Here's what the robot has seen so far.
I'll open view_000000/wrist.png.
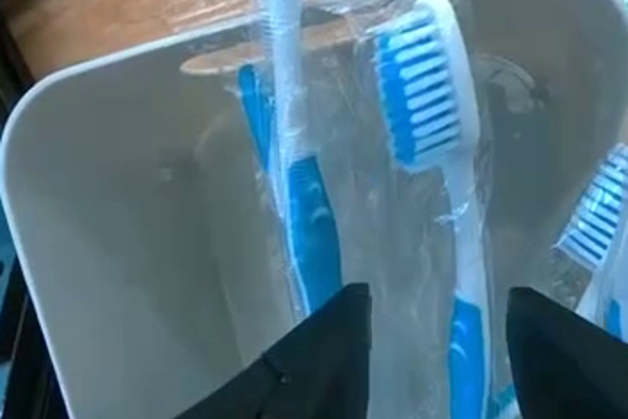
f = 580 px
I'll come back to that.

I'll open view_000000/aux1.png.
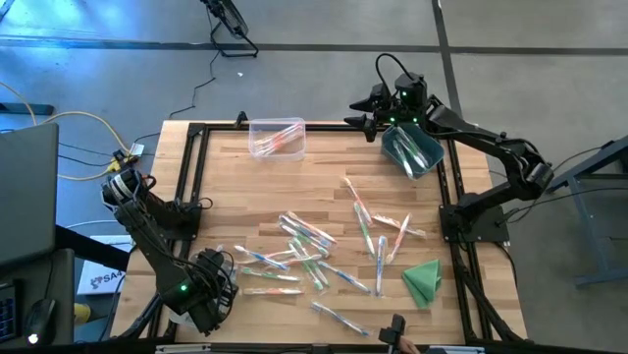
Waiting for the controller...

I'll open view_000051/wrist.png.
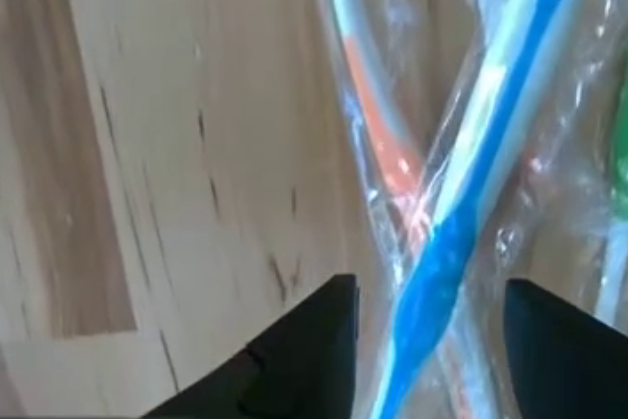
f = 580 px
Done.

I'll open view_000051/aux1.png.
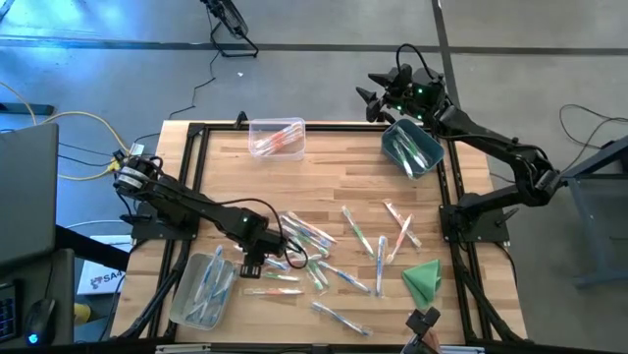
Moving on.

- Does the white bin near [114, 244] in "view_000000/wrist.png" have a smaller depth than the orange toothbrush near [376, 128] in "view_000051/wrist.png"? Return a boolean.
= false
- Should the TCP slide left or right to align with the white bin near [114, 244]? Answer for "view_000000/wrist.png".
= left
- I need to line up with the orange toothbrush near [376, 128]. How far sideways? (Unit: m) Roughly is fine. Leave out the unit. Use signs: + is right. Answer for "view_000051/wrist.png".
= -0.01
